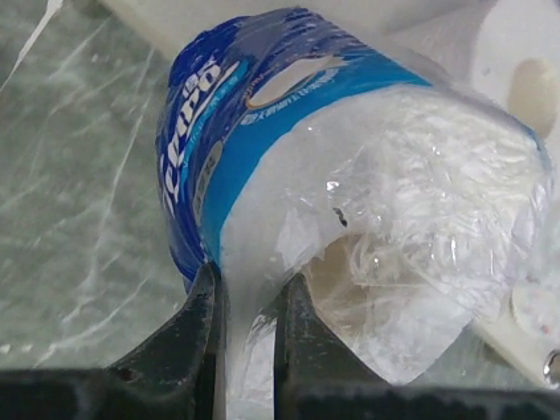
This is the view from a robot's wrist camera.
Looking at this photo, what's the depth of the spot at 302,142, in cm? Around 11.2 cm.
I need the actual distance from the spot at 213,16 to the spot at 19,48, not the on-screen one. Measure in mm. Around 106 mm.
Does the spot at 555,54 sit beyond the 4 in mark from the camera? Yes.
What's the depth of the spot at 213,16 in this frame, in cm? Around 26.7 cm.
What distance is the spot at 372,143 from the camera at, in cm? Around 11.5 cm.
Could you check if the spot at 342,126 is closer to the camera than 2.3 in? No.
